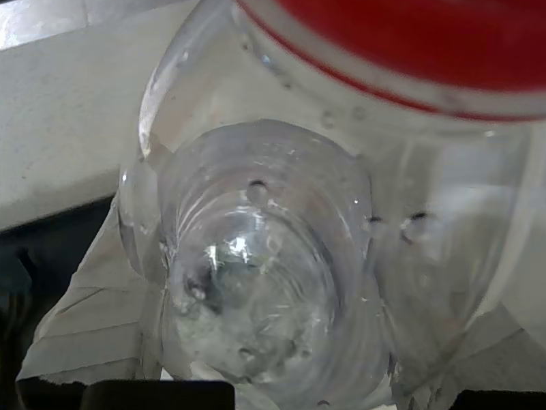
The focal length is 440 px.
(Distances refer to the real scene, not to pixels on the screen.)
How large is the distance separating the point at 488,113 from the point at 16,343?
0.42 metres

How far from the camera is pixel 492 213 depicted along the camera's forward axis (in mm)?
361

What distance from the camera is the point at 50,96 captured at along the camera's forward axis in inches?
15.84

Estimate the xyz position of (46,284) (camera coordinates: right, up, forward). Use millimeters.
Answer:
(-182, -64, 333)

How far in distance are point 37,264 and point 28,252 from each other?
0.01 metres

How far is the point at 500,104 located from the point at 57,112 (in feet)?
1.30

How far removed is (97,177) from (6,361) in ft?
0.54

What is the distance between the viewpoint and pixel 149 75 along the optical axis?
412mm

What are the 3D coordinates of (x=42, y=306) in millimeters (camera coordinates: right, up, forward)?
(-181, -80, 326)

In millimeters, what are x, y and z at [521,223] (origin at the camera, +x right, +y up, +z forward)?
(198, -15, 373)

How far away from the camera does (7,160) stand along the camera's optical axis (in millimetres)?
378

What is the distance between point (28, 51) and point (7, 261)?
0.725 ft

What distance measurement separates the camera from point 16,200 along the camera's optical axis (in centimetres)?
36.8

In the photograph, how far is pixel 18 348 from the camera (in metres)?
0.32

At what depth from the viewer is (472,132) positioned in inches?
14.95

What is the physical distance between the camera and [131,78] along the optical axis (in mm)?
410

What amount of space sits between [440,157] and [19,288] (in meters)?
0.36

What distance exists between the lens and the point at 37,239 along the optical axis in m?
0.35
